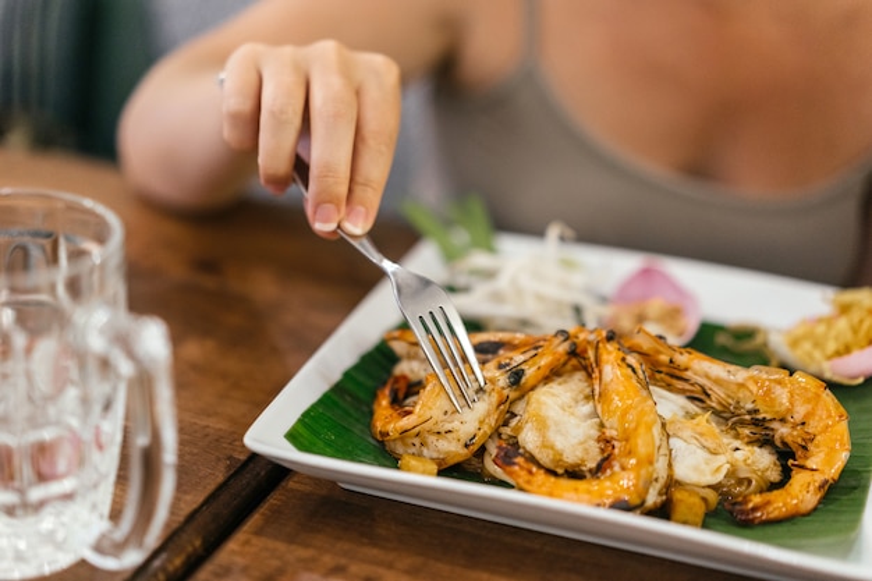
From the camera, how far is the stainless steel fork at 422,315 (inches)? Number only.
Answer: 25.3
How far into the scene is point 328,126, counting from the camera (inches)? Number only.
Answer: 26.0
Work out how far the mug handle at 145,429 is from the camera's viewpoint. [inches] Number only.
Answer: 19.5
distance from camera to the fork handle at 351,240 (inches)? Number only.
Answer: 26.1
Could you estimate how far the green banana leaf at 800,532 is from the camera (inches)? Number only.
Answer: 21.9
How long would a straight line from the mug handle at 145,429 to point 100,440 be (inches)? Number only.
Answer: 1.8
